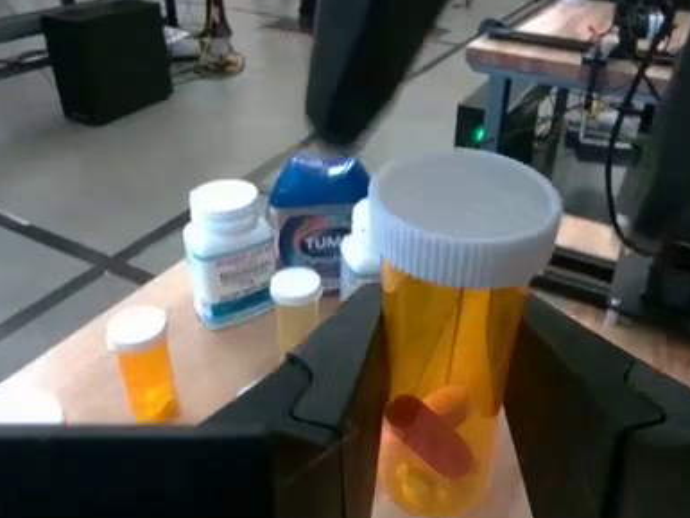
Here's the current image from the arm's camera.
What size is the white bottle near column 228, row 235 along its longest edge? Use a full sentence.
The estimate for the length of the white bottle near column 228, row 235 is 88 millimeters.
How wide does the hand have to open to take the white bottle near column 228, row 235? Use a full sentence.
The real-world width of the white bottle near column 228, row 235 is close to 51 millimeters.
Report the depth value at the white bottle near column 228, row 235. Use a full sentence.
From the viewpoint of this photo, the white bottle near column 228, row 235 is 341 millimeters away.
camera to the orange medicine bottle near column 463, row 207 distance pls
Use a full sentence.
The camera depth at the orange medicine bottle near column 463, row 207 is 84 millimeters.
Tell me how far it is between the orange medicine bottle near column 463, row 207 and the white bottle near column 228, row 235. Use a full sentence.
The segment joining the orange medicine bottle near column 463, row 207 and the white bottle near column 228, row 235 has a length of 279 millimeters.
